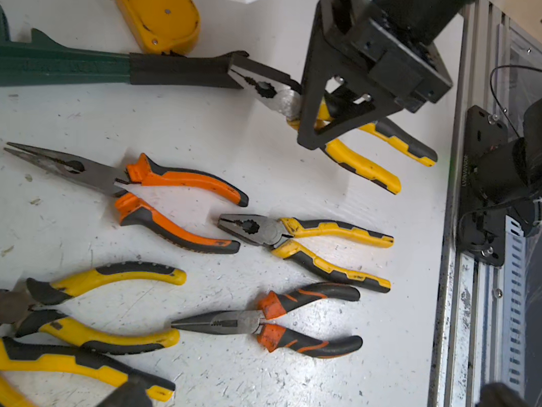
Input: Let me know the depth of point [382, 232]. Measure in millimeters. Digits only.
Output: 349
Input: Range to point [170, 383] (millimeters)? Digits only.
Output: 250
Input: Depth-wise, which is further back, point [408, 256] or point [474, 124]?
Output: point [474, 124]
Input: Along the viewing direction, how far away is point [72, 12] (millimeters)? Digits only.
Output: 302
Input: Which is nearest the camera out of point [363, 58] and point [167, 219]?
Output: point [363, 58]
